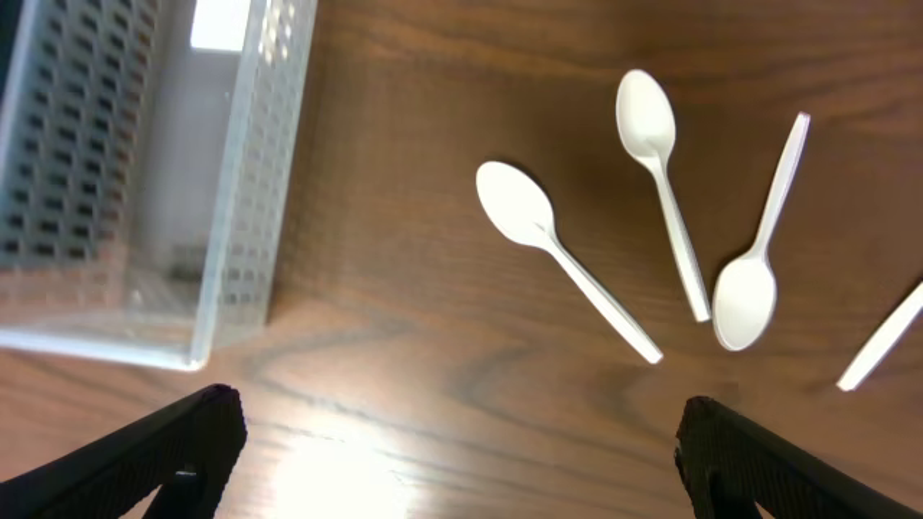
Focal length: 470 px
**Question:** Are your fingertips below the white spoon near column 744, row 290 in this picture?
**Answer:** yes

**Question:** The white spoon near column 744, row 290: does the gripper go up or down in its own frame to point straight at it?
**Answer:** down

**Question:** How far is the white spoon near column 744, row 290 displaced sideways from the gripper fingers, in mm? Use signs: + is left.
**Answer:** -186

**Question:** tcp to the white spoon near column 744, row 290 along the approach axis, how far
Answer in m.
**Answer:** 0.196

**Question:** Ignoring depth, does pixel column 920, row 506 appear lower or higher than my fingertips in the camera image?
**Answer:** lower

